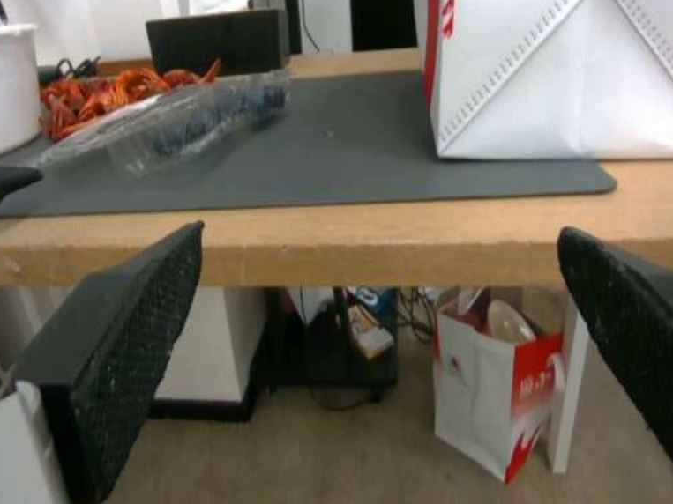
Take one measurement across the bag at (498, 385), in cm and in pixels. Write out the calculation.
Physical span ≈ 29.8 cm
Opposite edges: (434, 385), (563, 385)
Span in the image = 563 - 434 = 129 px
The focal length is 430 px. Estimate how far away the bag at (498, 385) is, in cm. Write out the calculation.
Distance from the camera = focal length × physical span / span in the image = 430 × 29.8 / 129 = 99.3 cm
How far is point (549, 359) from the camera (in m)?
0.95
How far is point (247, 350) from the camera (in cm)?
124.8
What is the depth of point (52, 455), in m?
0.07
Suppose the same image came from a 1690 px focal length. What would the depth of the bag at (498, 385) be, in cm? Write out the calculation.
Distance from the camera = focal length × physical span / span in the image = 1690 × 29.8 / 129 = 390.4 cm
